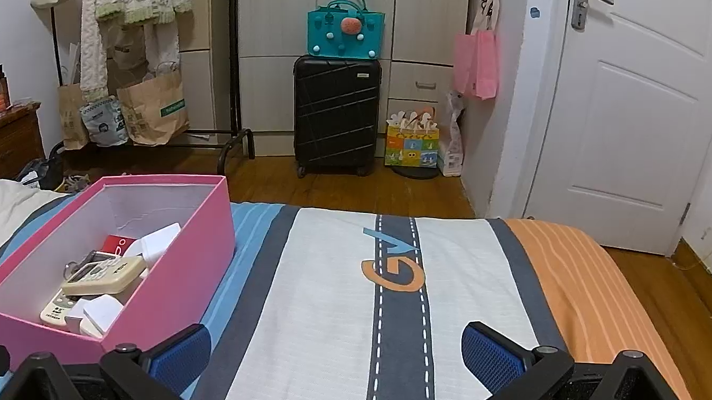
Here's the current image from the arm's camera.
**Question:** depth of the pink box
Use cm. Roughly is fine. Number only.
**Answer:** 50

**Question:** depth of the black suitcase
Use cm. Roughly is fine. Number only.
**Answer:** 161

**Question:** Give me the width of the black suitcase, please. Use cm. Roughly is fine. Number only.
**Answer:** 34

